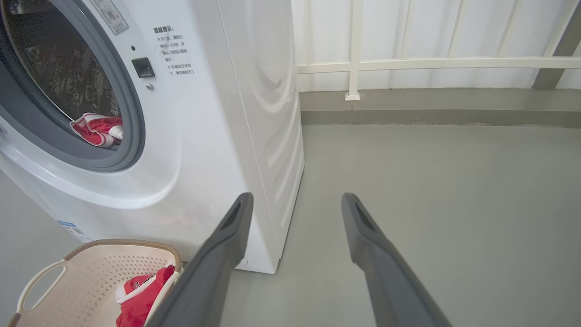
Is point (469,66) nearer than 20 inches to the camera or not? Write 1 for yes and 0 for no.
0

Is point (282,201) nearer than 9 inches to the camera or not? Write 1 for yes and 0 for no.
0

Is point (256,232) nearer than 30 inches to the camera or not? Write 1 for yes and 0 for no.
1

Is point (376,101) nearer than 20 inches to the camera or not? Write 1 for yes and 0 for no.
0

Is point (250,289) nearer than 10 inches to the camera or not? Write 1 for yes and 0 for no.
0

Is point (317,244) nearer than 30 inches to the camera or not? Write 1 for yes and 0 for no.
1

